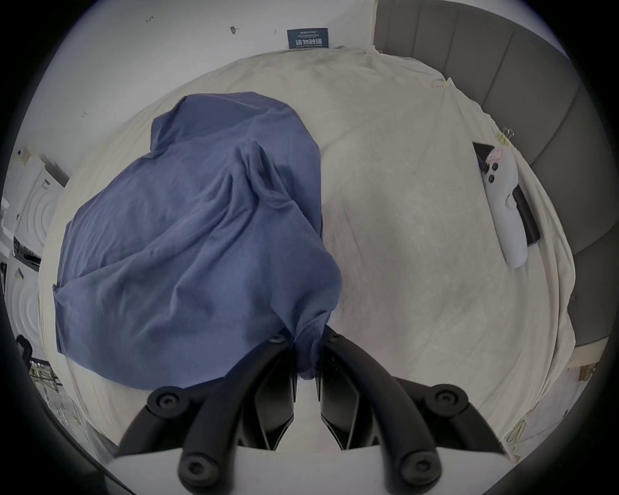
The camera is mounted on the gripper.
The surface at (415,222) is at a depth of 136 mm.
The distance of the surface at (415,222) from the surface at (392,290) is about 61 mm.
Looking through the camera, the surface at (384,335) is about 113 mm away.
When the surface at (455,145) and the surface at (392,290) are compared by distance to the camera, the closer is the surface at (392,290).
The surface at (394,252) has a depth from the camera of 131 mm.
The surface at (290,203) is at a depth of 138 mm.
